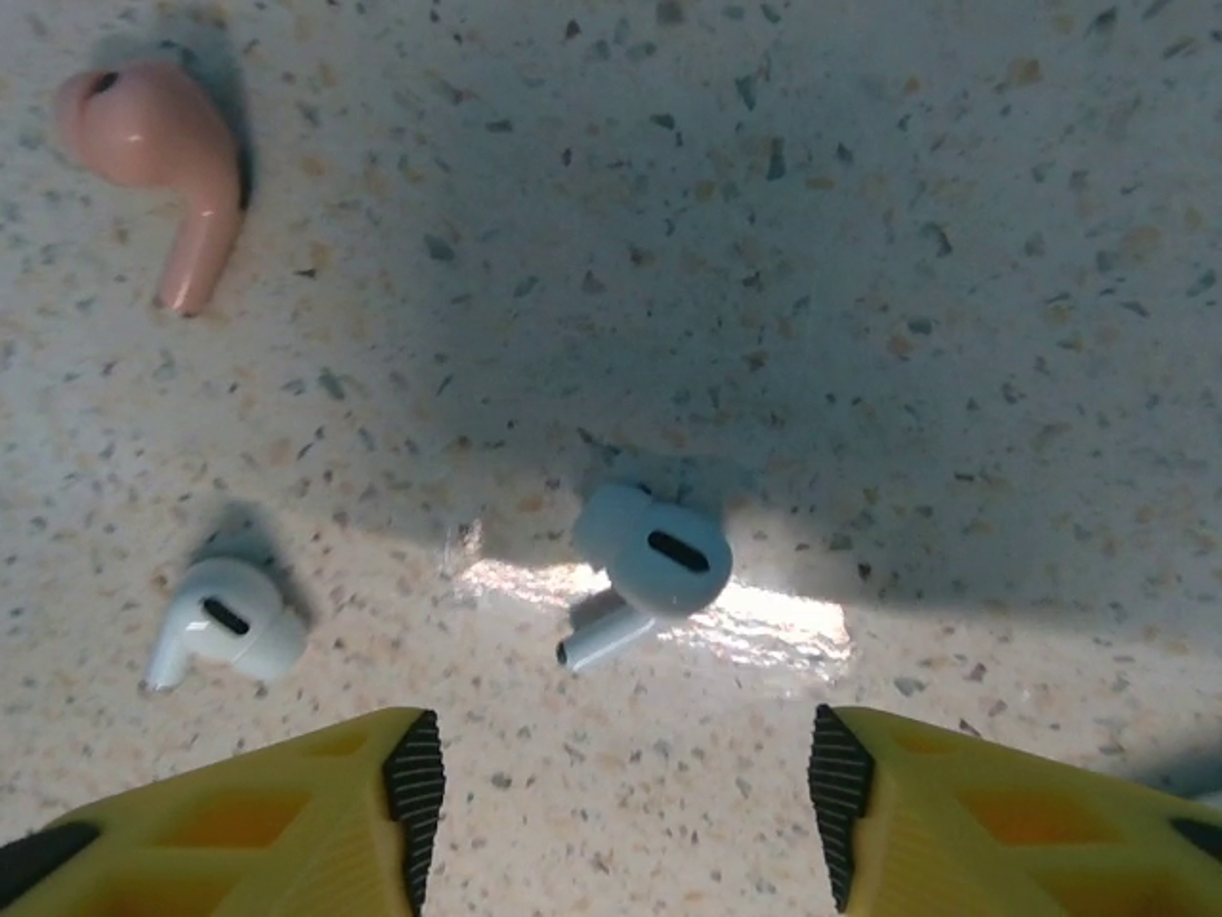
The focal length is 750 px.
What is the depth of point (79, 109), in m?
0.090
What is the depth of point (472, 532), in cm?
11.5
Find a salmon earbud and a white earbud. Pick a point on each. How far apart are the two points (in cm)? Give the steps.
Salmon earbud: pixel (138, 123), depth ≈ 8.7 cm
White earbud: pixel (226, 616), depth ≈ 11.2 cm
Offset across the image ≈ 6.3 cm
Depth offset = 11.2 − 8.7 = 2.5 cm
Straight-line distance = √(offset across the image² + depth offset²) = √(6.3² + 2.5²) = 6.8 cm
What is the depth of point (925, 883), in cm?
6.1
